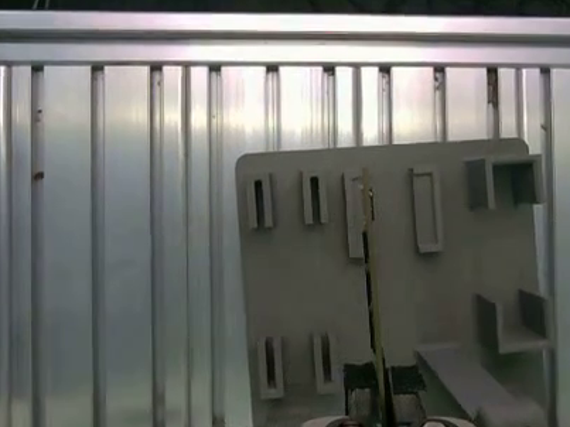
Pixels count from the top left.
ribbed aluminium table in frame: Yes
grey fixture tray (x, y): (x=461, y=253)
